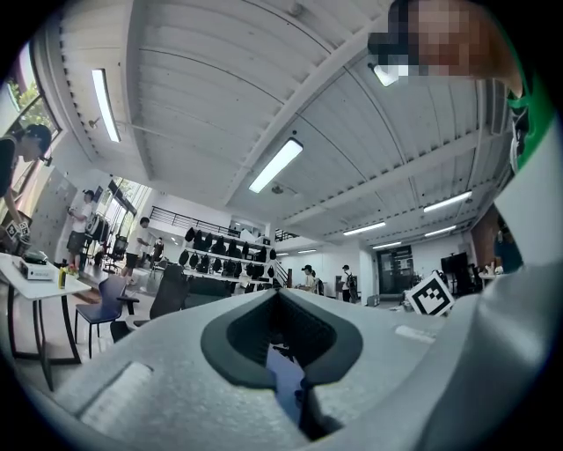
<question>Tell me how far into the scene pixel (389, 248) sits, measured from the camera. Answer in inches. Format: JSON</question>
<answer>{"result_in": 206.4}</answer>
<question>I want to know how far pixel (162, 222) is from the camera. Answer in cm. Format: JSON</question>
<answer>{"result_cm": 602.0}</answer>
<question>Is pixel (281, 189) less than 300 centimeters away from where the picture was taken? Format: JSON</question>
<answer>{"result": true}</answer>
